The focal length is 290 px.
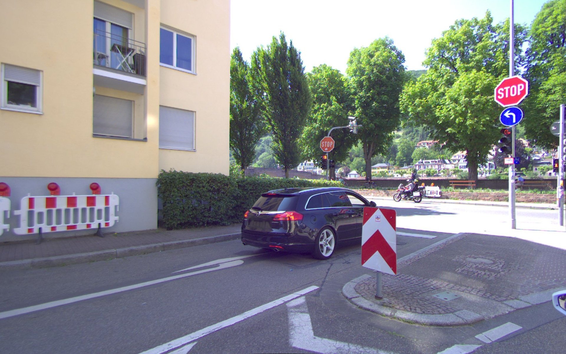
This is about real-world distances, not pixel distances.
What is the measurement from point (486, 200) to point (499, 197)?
7.60 feet

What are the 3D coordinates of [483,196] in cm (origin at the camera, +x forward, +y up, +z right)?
(2305, -136, 1574)

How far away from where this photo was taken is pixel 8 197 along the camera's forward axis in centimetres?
661

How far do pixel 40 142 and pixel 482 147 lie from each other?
29592 mm

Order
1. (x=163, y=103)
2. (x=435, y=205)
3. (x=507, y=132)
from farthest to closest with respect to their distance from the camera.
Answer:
(x=507, y=132) > (x=435, y=205) > (x=163, y=103)

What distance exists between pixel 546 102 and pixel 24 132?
29252mm

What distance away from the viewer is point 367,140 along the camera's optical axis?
35.1 m

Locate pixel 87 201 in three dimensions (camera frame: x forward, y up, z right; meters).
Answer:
(7.41, -0.55, -5.04)

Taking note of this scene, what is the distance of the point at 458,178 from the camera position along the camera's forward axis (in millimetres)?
26128

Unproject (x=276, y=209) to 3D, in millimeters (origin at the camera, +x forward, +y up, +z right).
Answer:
(5579, -559, -159)

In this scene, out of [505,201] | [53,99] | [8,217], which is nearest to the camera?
[8,217]

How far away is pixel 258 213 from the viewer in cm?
578

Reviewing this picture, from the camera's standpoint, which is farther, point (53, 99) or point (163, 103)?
point (163, 103)

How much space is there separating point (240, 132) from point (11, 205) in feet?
52.4

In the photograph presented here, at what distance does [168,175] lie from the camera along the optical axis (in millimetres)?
8384

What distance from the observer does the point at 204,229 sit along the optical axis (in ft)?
28.5

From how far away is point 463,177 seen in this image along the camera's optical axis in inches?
1230

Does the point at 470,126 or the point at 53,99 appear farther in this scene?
the point at 470,126

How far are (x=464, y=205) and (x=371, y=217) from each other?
1667 centimetres

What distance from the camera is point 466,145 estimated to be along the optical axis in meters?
26.5

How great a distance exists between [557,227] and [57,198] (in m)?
14.3

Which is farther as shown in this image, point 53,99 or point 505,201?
point 505,201

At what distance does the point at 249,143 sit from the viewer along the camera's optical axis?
22.8m
